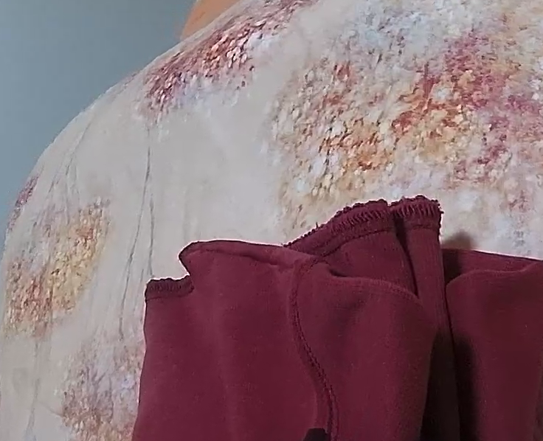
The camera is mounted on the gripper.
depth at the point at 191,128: 425 mm
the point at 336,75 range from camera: 315 mm
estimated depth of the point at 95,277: 508 mm
